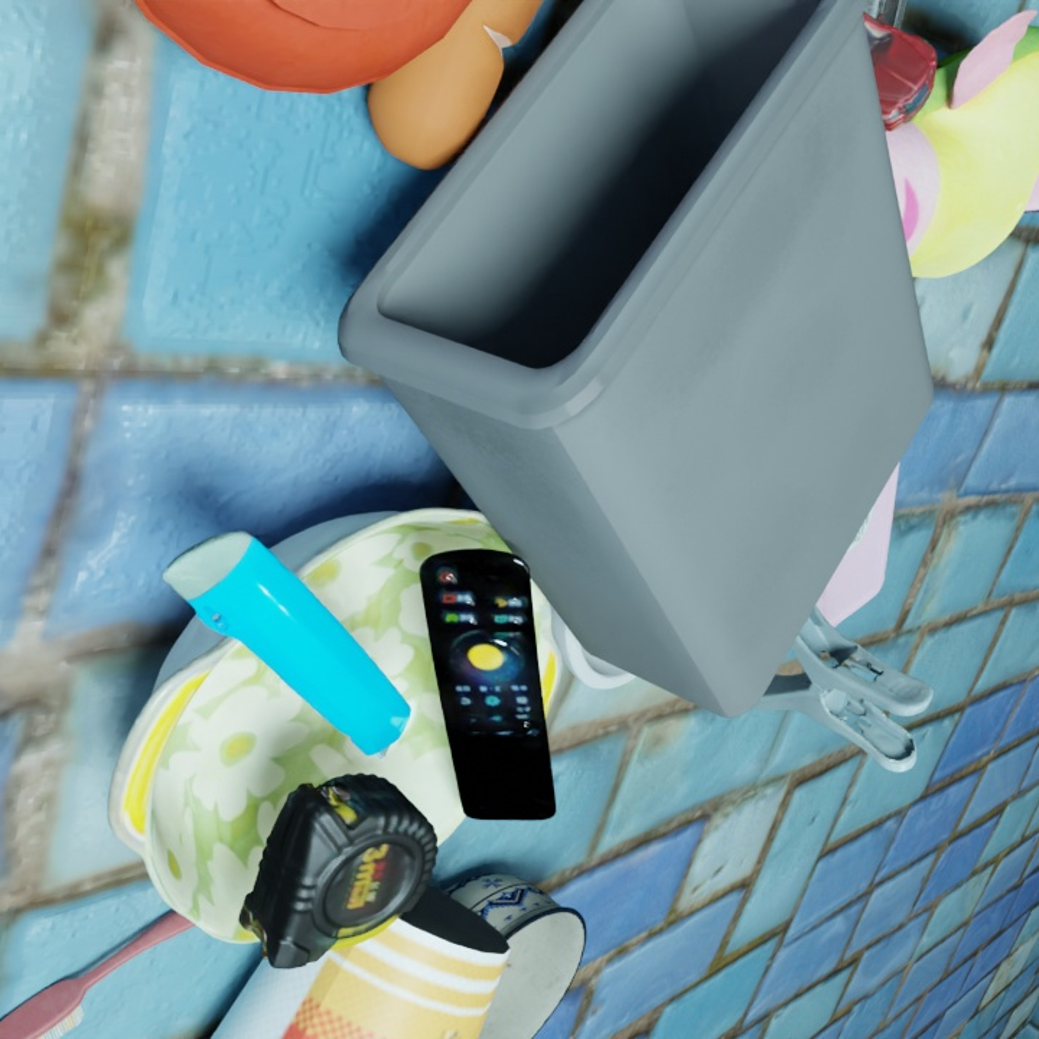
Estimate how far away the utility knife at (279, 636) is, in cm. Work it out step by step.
Edge pixels: (191, 548), (390, 747)
True span across the view ≈ 9.5 cm
Span in pixels = √((390 − 191)² + (747 − 548)²) = 281 px
Focal length ≈ 1320 px
Depth = focal length × true span / span in pixels = 1320 × 9.5 / 281 = 44.6 cm
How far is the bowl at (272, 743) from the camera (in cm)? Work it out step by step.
Edge pixels: (482, 515), (198, 927)
True span across the view ≈ 19.7 cm
Span in pixels = √((482 − 198)² + (927 − 515)²) = 500 px
Depth = focal length × true span / span in pixels = 1320 × 19.7 / 500 = 52.0 cm
